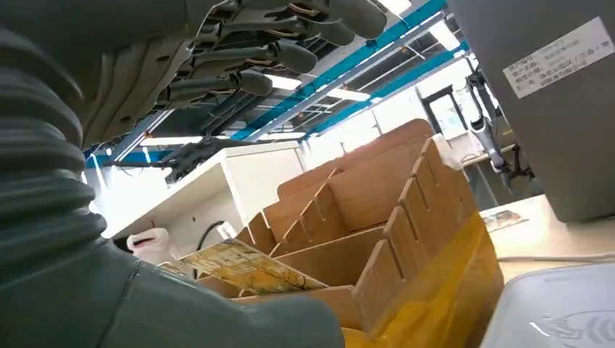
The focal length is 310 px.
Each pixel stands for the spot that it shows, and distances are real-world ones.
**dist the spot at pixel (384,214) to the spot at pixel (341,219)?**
~3.9 cm

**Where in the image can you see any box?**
(378,196)

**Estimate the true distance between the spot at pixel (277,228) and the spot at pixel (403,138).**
~15.6 cm

